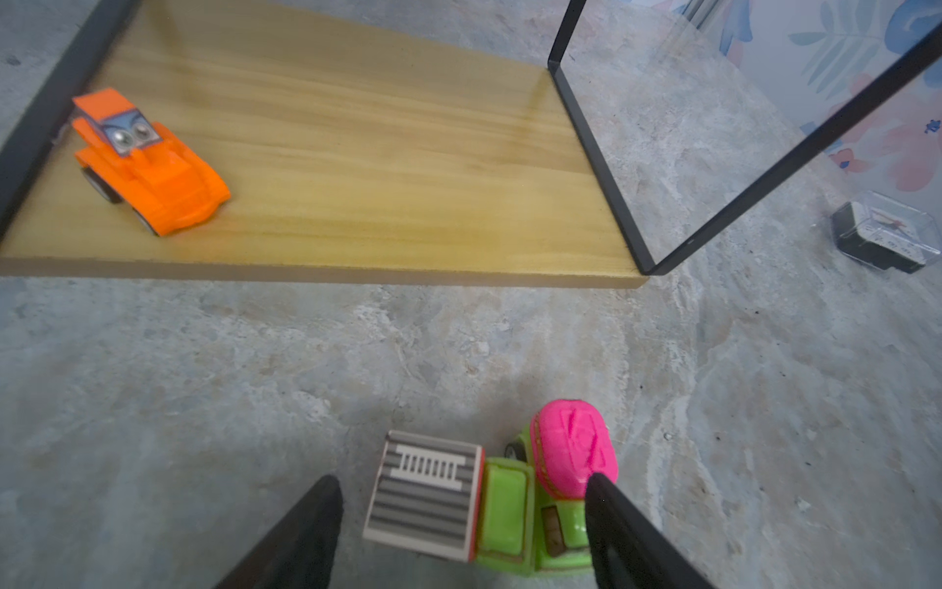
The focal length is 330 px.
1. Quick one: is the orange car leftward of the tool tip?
yes
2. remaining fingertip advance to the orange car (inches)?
2.4 inches
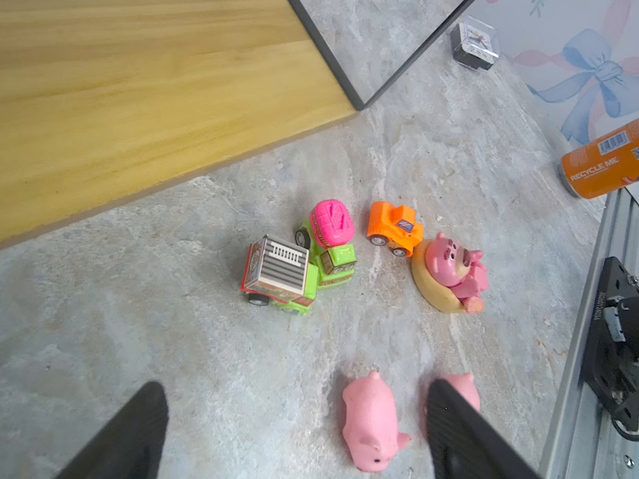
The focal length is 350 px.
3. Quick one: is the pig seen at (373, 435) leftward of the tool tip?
no
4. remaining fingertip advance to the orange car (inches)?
6.6 inches
